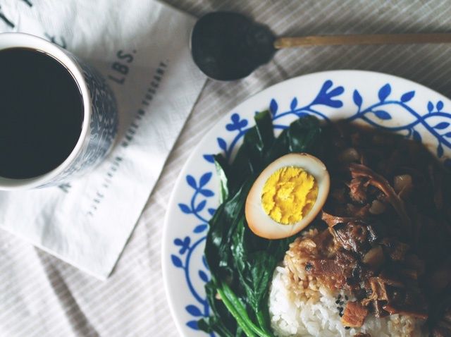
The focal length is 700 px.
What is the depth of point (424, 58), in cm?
43.1
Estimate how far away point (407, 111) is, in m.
0.41
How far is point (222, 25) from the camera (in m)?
0.43
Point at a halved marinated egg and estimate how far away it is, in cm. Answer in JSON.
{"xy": [287, 196], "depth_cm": 40.4}
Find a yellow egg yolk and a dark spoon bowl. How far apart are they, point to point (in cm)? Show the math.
Yellow egg yolk: pixel (289, 194), depth ≈ 40.4 cm
Dark spoon bowl: pixel (230, 45), depth ≈ 43.5 cm
Gap across the image ≈ 9.7 cm
Depth gap = 43.5 - 40.4 = 3.1 cm
Total distance = √(gap across the image² + depth gap²) = √(9.7² + 3.1²) = 10.2 cm
